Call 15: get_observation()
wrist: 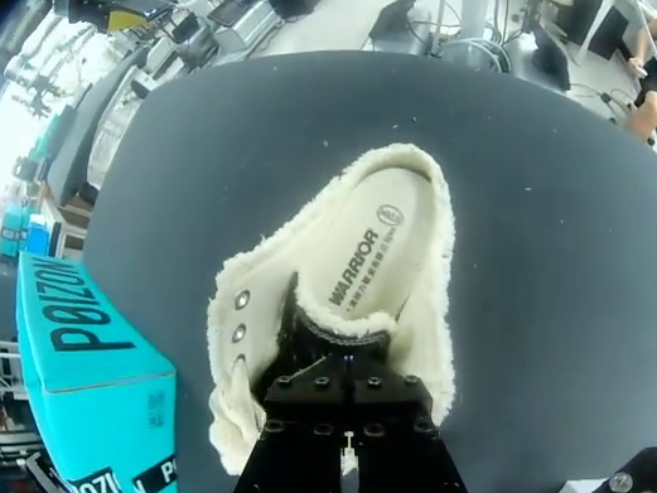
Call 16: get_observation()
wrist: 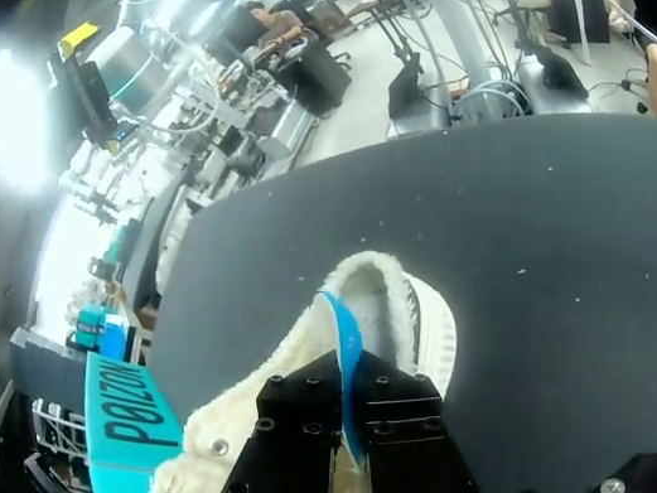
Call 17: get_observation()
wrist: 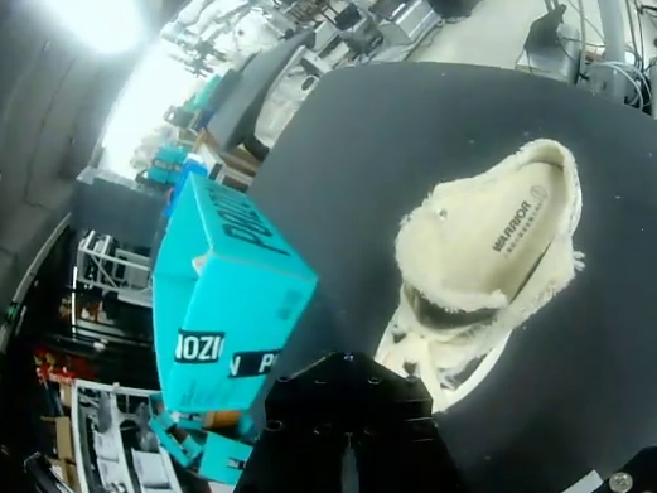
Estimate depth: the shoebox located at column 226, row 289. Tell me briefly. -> Its depth is about 28.1 cm.
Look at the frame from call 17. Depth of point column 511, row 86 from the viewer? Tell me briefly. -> Its depth is about 22.7 cm.
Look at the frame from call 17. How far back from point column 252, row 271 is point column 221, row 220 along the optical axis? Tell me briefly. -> Looks like 6.0 cm.
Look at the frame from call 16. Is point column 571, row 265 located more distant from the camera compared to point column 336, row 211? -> No
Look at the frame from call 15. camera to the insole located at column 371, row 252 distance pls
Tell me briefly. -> Close to 15.1 cm.
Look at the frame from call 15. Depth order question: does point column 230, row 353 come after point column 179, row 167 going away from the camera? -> No
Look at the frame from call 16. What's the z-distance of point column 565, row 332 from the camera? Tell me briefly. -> I'd estimate 9.2 cm.
